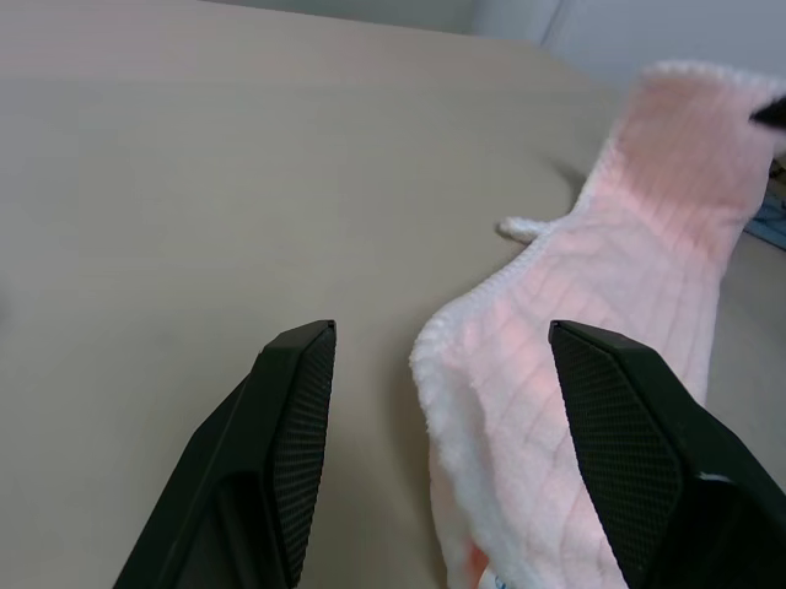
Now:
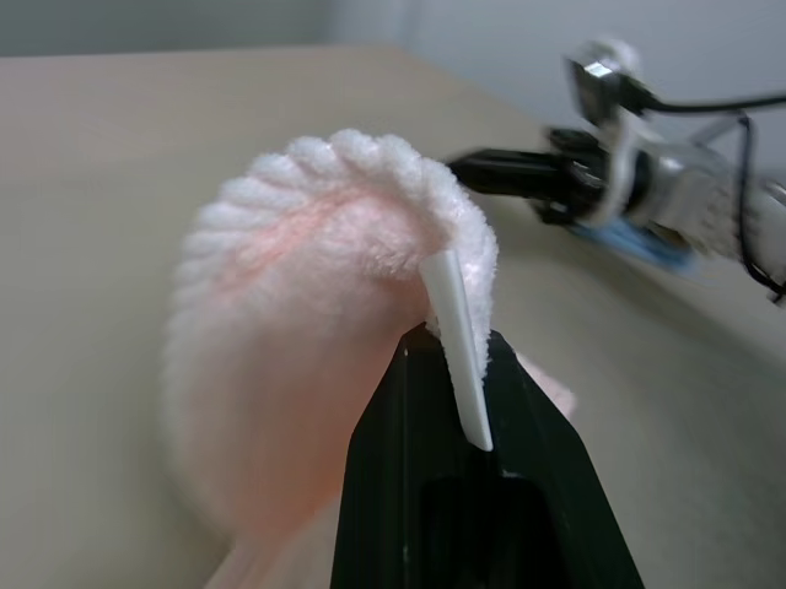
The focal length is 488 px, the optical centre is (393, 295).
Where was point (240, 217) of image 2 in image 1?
moved
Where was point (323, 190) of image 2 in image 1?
moved
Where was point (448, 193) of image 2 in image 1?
moved
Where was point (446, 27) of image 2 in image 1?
[590, 32]
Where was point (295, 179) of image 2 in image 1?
moved
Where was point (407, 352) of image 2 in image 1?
on the gripper
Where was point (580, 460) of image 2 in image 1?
on the gripper
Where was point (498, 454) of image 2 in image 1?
on the gripper
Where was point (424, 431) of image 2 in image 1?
on the gripper
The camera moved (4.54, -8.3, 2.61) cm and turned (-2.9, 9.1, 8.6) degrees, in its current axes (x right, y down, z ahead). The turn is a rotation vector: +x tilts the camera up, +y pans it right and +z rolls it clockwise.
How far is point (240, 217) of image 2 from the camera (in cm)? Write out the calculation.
Same point in image 1: it moved, so can't triangulate
Depth by eye ≈ 10.6 cm
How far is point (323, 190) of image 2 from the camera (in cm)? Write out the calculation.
Same point in image 1: it moved, so can't triangulate
Depth by eye ≈ 9.9 cm
